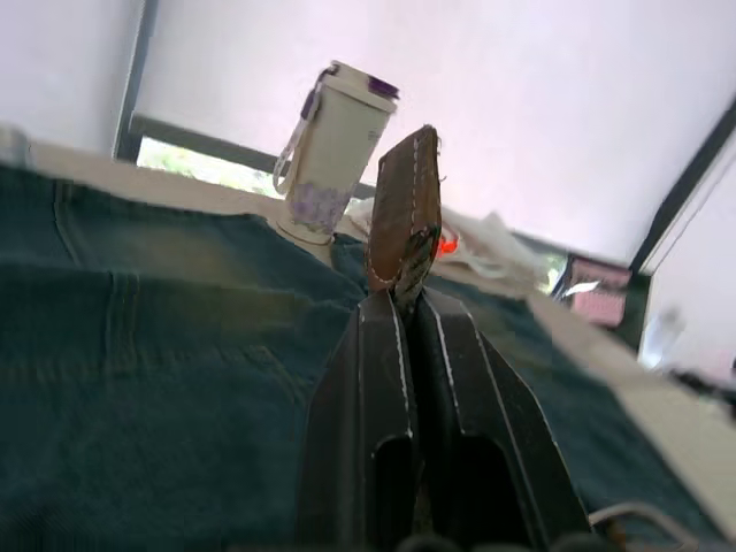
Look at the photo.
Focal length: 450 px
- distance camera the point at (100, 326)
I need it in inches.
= 9.4
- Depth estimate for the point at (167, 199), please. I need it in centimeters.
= 45.6
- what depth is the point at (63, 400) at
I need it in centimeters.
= 19.6
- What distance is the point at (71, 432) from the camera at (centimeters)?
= 18.4
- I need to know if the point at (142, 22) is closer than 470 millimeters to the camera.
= no
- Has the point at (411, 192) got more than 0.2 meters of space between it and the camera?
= no
